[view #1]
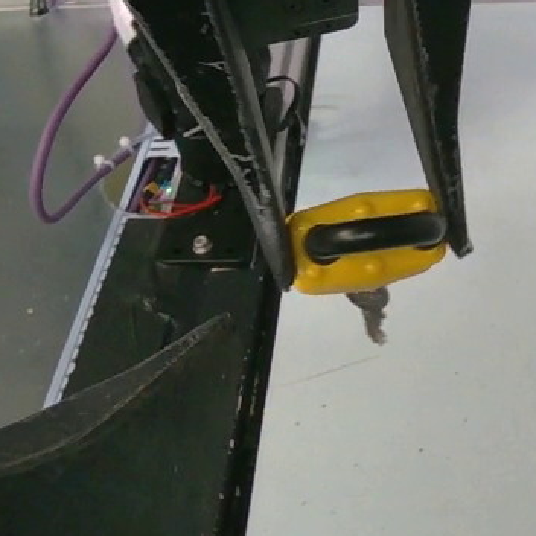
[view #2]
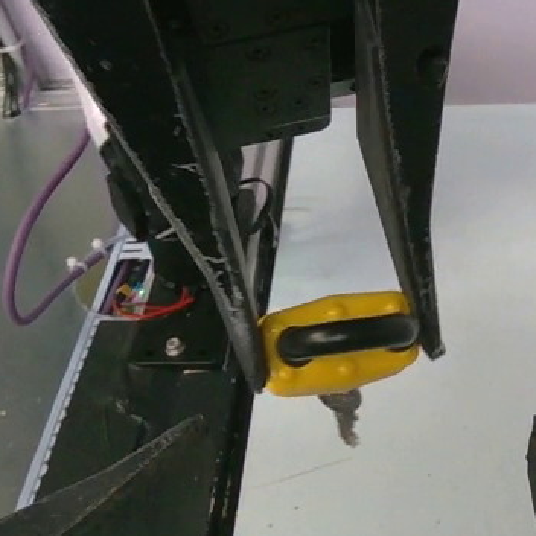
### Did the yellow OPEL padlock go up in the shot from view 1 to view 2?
no

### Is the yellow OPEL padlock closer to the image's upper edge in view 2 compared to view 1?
no

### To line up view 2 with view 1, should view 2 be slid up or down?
up

